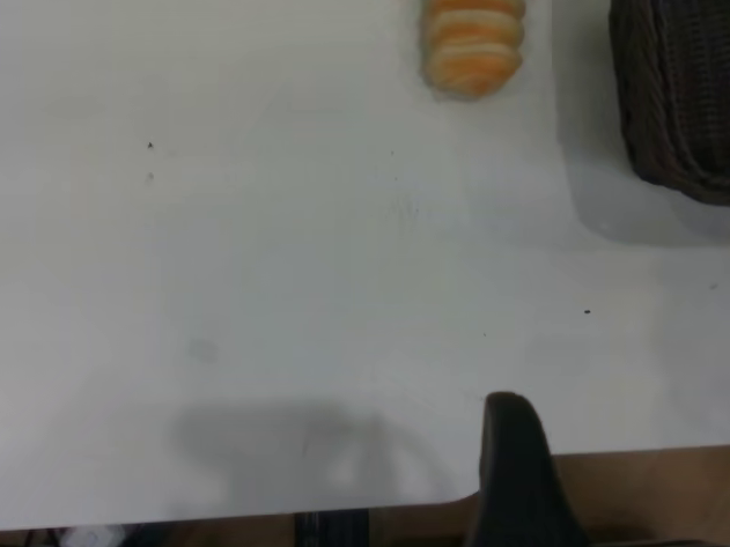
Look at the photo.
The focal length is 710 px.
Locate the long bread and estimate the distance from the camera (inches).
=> x=473, y=43, 17.4 inches
